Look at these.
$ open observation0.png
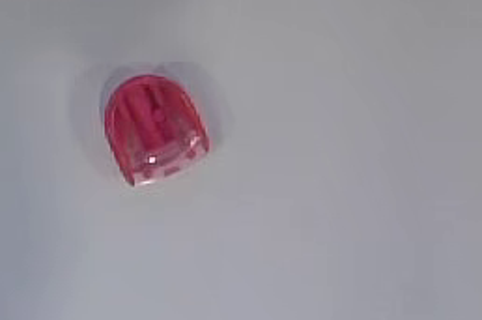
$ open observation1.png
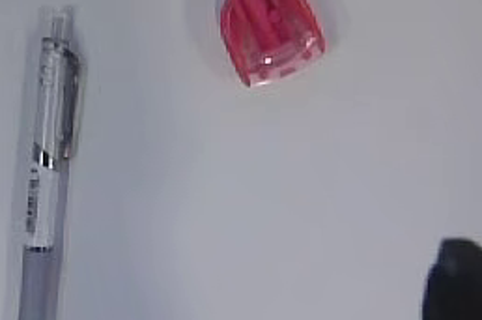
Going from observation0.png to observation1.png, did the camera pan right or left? left
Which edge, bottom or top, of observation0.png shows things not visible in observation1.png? top
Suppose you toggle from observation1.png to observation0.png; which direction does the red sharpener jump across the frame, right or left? left
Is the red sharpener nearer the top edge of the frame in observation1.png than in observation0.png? yes
